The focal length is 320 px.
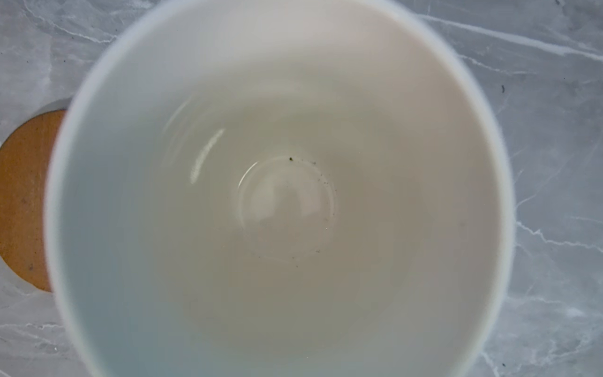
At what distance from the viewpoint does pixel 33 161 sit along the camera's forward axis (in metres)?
0.201

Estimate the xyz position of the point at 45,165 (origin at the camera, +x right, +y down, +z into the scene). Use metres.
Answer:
(-0.166, -0.014, 0.200)

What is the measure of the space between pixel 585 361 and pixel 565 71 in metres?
0.173

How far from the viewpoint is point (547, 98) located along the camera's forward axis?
0.684ft

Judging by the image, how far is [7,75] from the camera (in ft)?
0.705

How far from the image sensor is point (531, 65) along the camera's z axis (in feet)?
0.688

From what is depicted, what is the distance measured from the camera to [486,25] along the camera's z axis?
21.1cm

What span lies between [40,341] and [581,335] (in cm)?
35.6

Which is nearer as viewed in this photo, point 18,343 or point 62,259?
point 62,259

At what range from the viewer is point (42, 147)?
201mm

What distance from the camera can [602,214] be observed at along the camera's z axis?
205 millimetres

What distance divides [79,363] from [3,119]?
16.4 centimetres

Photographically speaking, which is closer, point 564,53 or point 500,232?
point 500,232

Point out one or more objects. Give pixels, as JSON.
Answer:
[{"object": "cream-white cup", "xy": [282, 219]}]

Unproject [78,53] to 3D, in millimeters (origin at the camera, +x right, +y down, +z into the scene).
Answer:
(-153, -85, 215)

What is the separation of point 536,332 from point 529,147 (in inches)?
4.36

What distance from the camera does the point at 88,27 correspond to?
21.6 centimetres
